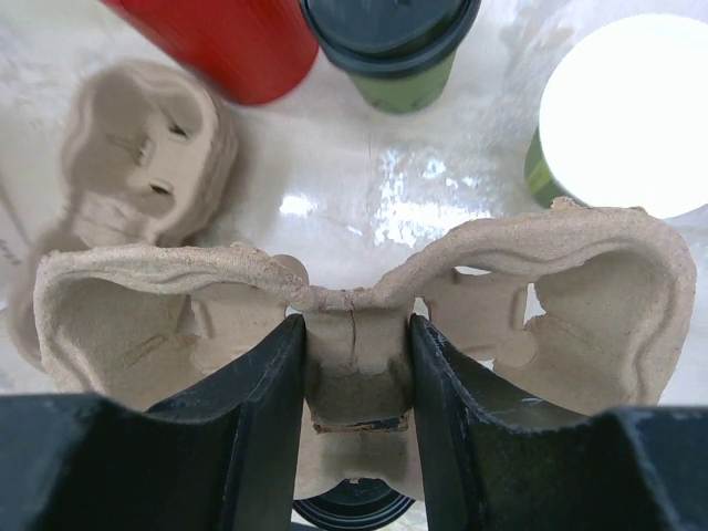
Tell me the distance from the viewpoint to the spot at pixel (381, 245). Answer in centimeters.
approximately 31.9 cm

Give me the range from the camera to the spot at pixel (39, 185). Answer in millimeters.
approximately 369 mm

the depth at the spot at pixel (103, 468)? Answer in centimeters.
approximately 3.6 cm

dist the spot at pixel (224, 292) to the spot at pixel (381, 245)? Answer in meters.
approximately 0.191 m

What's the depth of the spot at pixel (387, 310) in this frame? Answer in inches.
approximately 4.9 in

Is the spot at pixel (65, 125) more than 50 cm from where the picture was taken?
no

